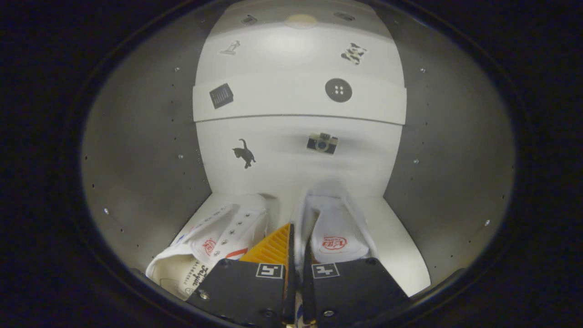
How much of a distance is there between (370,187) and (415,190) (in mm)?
91

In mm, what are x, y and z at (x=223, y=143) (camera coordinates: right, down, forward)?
(-117, -42, 217)

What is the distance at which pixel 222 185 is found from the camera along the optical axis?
0.251 m

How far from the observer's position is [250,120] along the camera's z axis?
0.659ft

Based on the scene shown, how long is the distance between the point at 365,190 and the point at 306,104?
0.197 metres

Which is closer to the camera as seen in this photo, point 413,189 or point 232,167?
point 413,189

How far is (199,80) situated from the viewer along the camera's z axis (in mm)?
167

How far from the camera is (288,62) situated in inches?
6.36

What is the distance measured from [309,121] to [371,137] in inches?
4.02

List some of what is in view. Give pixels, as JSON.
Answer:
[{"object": "shoe cabinet", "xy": [136, 150]}]

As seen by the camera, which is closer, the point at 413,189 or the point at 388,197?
the point at 413,189

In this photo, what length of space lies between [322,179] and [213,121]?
21.0 centimetres

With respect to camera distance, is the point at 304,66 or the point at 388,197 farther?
the point at 388,197

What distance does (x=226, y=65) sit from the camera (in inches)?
6.38

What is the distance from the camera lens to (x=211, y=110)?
0.191 m

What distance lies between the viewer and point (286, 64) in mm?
164

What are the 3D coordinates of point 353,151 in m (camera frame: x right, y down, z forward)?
(0.090, -0.026, 0.216)

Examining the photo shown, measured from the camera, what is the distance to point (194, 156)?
20.8 cm
